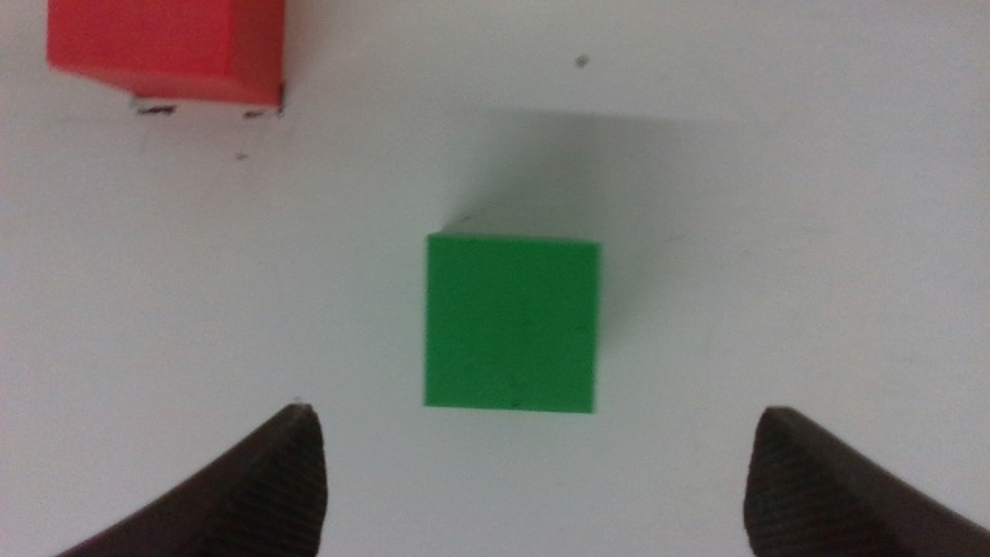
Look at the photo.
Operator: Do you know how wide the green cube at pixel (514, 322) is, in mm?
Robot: approx. 47 mm
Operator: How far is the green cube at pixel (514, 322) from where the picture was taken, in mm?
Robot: approx. 191 mm
